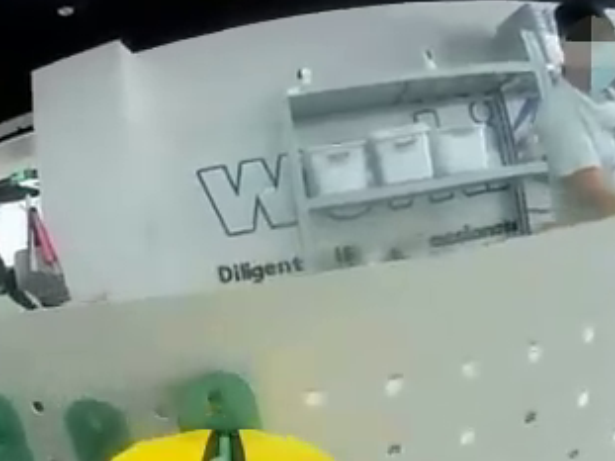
The spot at [418, 30] lies at roughly 2.65 m from the camera.
In this image, the spot at [410, 14] is behind the spot at [550, 277] by roughly 2.52 m.
Measured from the camera, the spot at [327, 0] is 2.65 m away.
For the spot at [273, 52] versus the spot at [519, 343], the deeper object is the spot at [273, 52].
The spot at [103, 32] lies at roughly 2.37 m from the camera.
Going straight from the spot at [327, 0] to the spot at [103, 32] covers 1.57 m.
The actual distance between the spot at [519, 343] and the spot at [410, 14] is close to 3.04 m.
